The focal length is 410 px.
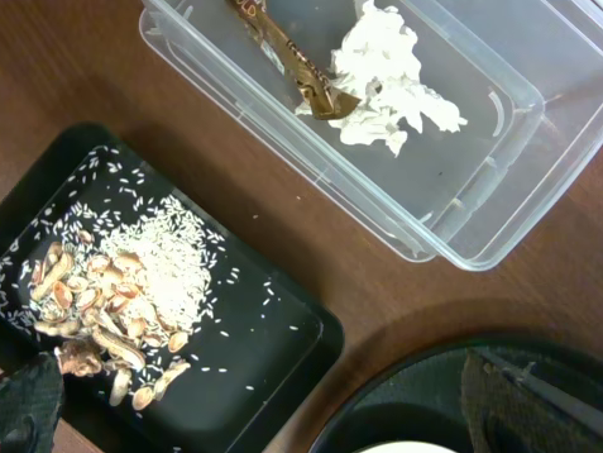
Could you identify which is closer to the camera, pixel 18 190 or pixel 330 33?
pixel 18 190

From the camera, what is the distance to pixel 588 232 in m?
0.39

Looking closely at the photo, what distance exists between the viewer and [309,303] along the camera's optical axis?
1.136 ft

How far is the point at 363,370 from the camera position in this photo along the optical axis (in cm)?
35.6

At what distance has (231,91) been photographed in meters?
0.34

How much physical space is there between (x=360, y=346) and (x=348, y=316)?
0.03m

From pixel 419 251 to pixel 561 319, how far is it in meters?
0.14

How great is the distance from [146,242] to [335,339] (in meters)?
0.17

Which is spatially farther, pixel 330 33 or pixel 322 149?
pixel 330 33

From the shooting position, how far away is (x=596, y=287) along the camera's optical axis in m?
0.39

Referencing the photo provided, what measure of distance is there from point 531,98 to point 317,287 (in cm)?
24.7

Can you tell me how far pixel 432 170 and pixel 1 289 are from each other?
37.6cm

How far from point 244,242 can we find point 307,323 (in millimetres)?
88

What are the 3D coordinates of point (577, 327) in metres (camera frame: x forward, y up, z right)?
(0.382, -0.089, 0.243)

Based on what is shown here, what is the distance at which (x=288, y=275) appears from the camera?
0.35 m

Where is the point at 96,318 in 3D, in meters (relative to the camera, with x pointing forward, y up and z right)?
(0.321, -0.075, -0.167)

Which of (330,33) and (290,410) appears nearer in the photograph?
(290,410)

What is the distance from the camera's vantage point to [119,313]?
325 mm

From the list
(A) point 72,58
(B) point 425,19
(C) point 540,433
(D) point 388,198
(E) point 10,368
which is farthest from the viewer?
(B) point 425,19

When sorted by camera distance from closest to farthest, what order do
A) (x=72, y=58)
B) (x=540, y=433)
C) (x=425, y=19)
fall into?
(x=540, y=433) → (x=72, y=58) → (x=425, y=19)

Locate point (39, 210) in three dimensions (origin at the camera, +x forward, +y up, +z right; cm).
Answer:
(32.2, 1.3, -21.7)

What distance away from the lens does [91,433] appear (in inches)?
11.85

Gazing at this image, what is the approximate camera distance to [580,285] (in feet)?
1.26
